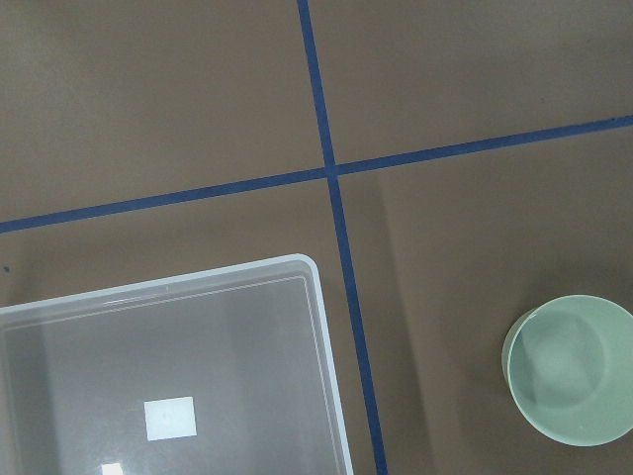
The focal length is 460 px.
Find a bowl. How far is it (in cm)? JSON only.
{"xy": [573, 368], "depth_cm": 40.8}
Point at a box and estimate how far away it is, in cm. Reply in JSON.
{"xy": [169, 376], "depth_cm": 41.7}
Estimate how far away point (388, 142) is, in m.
0.427
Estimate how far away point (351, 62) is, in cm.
43.2
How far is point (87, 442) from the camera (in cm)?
41.4
